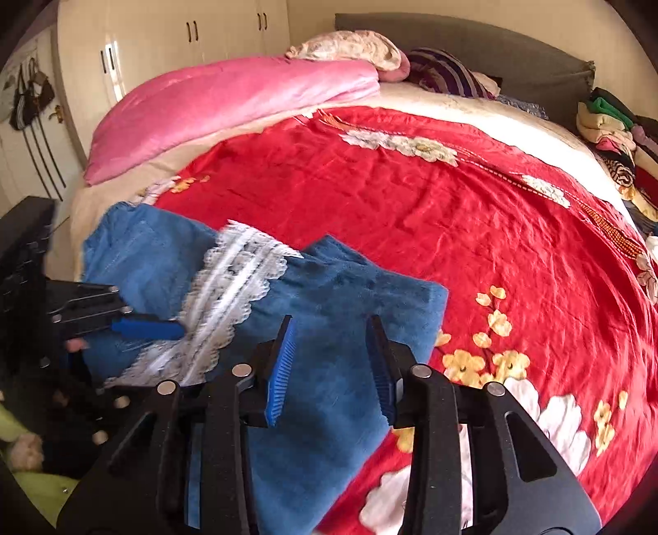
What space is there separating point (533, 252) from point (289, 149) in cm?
35.5

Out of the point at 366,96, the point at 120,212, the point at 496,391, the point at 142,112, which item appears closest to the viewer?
the point at 496,391

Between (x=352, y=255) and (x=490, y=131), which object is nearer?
(x=352, y=255)

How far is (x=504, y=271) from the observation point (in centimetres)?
19.1

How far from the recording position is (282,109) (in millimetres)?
652

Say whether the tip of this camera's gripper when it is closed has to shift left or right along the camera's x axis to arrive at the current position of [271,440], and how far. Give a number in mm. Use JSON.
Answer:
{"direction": "left", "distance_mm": 32}

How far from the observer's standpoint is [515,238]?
0.220 m

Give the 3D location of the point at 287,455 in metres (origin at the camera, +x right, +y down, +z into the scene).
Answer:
(-0.021, 0.100, 0.102)

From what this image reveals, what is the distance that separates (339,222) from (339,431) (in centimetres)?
18.4

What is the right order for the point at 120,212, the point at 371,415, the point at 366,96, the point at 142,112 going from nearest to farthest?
the point at 371,415 < the point at 120,212 < the point at 142,112 < the point at 366,96

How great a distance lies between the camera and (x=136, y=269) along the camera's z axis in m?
0.188

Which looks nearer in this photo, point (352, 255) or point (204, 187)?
point (352, 255)

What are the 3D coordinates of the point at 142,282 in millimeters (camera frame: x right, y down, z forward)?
(-169, 18, 185)

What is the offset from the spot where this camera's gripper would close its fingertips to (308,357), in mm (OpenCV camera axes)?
(-13, 20, 13)

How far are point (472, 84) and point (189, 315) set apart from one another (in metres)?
1.598

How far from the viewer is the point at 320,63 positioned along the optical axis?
67.2 cm

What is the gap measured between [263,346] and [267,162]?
0.308 metres

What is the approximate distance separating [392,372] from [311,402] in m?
0.067

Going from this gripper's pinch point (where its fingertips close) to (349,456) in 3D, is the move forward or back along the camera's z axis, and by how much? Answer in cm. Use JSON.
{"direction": "back", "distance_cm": 3.0}

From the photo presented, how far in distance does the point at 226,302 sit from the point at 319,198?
159 mm

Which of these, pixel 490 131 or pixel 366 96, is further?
pixel 366 96

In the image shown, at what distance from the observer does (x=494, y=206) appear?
0.823ft

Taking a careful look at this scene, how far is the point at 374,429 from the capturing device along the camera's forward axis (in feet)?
0.358

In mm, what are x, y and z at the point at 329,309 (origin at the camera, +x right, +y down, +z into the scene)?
(1, 30, 159)

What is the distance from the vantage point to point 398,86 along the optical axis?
107.5 cm

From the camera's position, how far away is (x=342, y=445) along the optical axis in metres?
0.103

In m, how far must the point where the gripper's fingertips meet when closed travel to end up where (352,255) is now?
0.070
